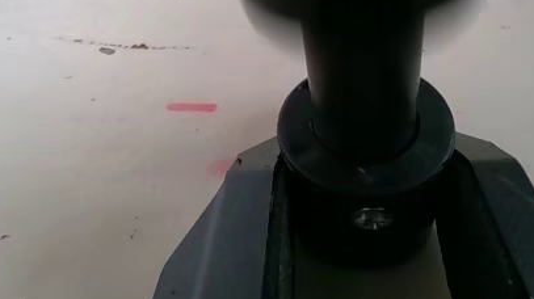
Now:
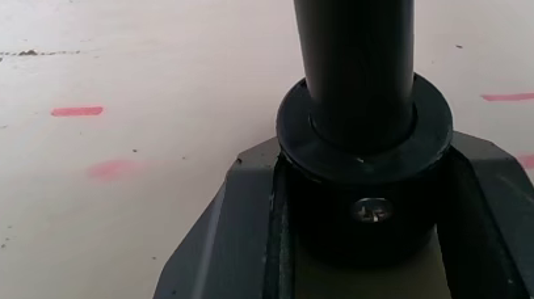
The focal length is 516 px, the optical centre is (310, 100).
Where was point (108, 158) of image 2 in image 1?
[226, 155]
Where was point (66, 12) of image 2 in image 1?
[172, 7]
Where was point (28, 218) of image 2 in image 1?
[153, 210]
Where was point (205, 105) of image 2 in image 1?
hidden
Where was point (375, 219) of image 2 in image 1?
on the gripper
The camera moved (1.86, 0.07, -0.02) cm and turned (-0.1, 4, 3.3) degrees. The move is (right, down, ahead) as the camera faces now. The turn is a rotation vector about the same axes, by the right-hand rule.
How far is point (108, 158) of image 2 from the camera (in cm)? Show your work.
Same point in image 1: (226, 155)
Lens distortion: small
With the camera's turn undone = (226, 155) rotated by (0.1, -4, -3.3) degrees = (192, 161)
Parallax in x = 192 − 108 = 84 px
Pixels from centre = 192 − 310 = -118 px
Depth = (focal length × move right − pixels from centre × move ahead) / parallax = (516 × 1.86 − (-118) × (-0.02)) / 84 = (959.76 − 2.36) / 84 = 957.4 / 84 = 11.4 cm
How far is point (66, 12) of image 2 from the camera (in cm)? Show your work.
Same point in image 1: (172, 7)
Lens distortion: small
With the camera's turn undone = (172, 7) rotated by (0.1, -4, -3.3) degrees = (127, 13)
Parallax in x = 127 − 66 = 61 px
Pixels from centre = 127 − 310 = -183 px
Depth = (focal length × move right − pixels from centre × move ahead) / parallax = (516 × 1.86 − (-183) × (-0.02)) / 61 = (959.76 − 3.66) / 61 = 956.1 / 61 = 15.7 cm
